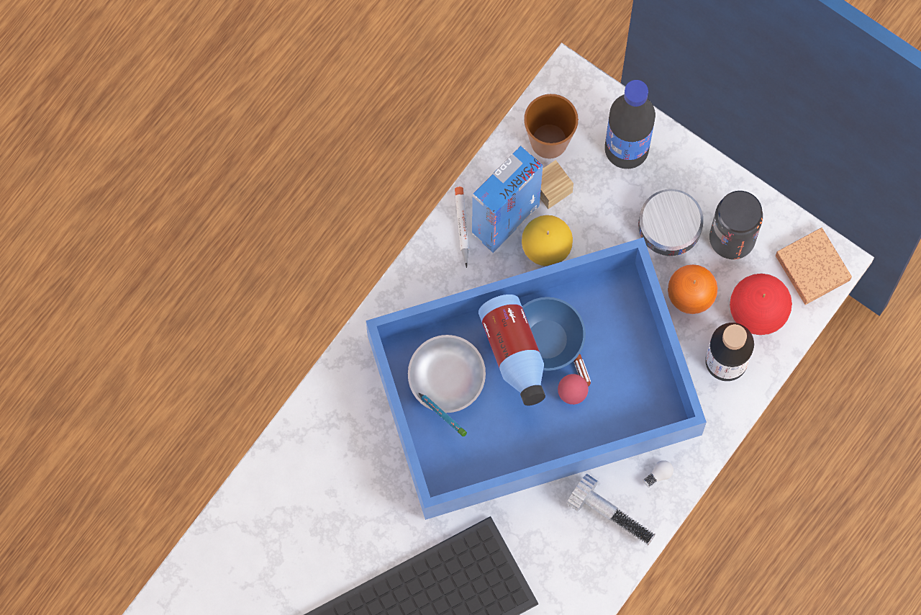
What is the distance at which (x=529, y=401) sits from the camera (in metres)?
3.983

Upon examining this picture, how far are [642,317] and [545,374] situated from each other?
15.1 cm

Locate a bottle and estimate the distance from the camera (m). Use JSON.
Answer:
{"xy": [729, 351], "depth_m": 3.983}

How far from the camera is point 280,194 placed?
5105mm

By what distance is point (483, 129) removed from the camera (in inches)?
202.16

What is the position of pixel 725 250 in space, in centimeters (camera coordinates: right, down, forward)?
(35.0, -7.5, 409.0)

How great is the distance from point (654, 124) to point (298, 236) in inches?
41.64

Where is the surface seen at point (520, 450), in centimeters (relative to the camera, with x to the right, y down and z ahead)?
(7.9, 18.7, 405.7)

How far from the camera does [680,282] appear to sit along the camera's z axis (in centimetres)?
406.2

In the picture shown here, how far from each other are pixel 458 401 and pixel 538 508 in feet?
0.572

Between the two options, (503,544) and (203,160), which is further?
(203,160)

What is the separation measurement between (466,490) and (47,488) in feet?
3.968

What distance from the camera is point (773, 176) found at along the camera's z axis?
4805 millimetres

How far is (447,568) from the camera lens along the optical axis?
4.002 m

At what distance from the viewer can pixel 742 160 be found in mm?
4836

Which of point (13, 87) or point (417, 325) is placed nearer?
point (417, 325)

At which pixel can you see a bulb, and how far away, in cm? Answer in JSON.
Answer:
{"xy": [659, 473], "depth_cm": 403.0}

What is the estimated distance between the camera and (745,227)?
157.94 inches
